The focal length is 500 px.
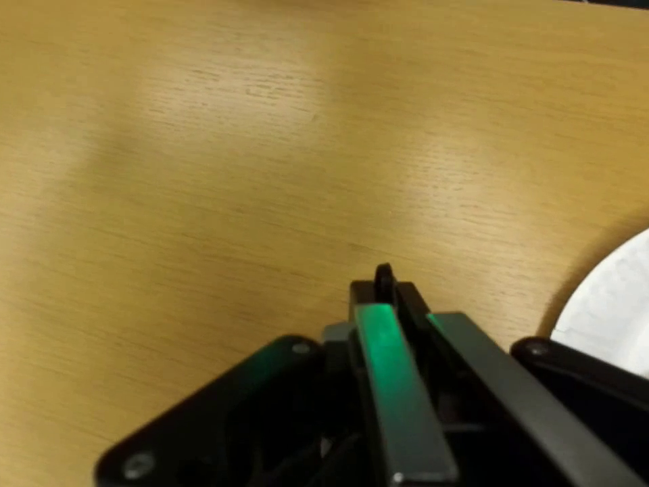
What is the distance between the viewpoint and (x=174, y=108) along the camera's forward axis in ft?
1.067

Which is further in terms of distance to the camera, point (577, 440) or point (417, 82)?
point (417, 82)

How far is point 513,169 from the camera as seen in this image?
303 mm

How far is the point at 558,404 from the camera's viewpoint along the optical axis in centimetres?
9.5

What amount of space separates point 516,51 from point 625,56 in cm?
6.2

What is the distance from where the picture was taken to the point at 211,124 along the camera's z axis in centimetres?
32.1

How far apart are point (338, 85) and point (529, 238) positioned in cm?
14.9

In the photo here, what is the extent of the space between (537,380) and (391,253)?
0.198 meters

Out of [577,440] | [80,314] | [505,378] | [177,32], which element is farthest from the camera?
[177,32]

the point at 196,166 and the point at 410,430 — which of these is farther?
the point at 196,166

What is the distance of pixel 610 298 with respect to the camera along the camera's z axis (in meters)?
0.280

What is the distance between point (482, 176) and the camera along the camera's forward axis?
0.997ft

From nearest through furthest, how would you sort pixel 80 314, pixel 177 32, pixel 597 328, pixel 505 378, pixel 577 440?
pixel 577 440 → pixel 505 378 → pixel 597 328 → pixel 80 314 → pixel 177 32

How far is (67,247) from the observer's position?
1.030 ft

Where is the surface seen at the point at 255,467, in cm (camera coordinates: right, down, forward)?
(-1.4, 4.5, 9.8)

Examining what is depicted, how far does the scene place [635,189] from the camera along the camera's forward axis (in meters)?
0.297

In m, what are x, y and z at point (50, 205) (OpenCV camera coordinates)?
(-0.182, -0.025, 0.320)

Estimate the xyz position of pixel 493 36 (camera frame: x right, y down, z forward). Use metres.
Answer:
(0.104, -0.129, 0.316)

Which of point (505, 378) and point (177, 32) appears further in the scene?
point (177, 32)

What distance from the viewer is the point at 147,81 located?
1.082 ft

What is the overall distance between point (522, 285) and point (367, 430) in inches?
9.00

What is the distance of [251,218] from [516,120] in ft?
0.564

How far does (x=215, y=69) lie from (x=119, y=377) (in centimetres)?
20.7
